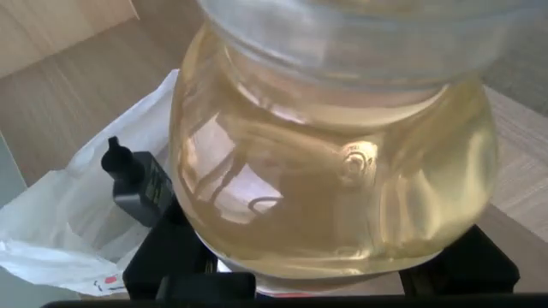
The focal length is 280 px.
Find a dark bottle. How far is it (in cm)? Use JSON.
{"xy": [141, 189], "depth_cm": 31.4}
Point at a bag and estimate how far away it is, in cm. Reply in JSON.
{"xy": [82, 230], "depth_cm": 36.4}
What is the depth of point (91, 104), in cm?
49.1
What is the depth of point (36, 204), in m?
0.317
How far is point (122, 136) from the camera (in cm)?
37.1
